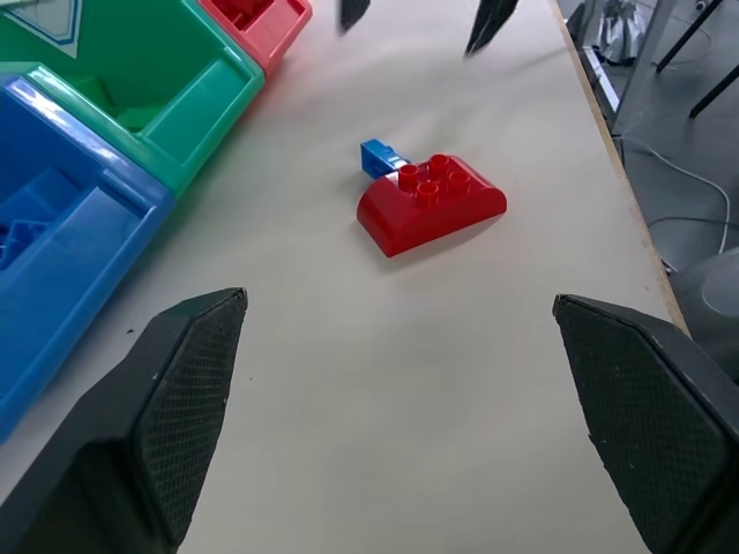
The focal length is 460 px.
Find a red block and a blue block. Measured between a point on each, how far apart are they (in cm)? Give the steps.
Red block: pixel (417, 204), depth ~ 20.3 cm
Blue block: pixel (381, 161), depth ~ 23.2 cm
Offset across the image ~ 3.1 cm
Depth offset = 23.2 - 20.3 = 2.9 cm
Straight-line distance = sqrt(offset across the image**2 + depth offset**2) = sqrt(3.1**2 + 2.9**2) = 4.2 cm
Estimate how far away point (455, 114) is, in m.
0.293
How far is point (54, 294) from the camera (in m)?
0.150
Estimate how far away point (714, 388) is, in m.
0.062
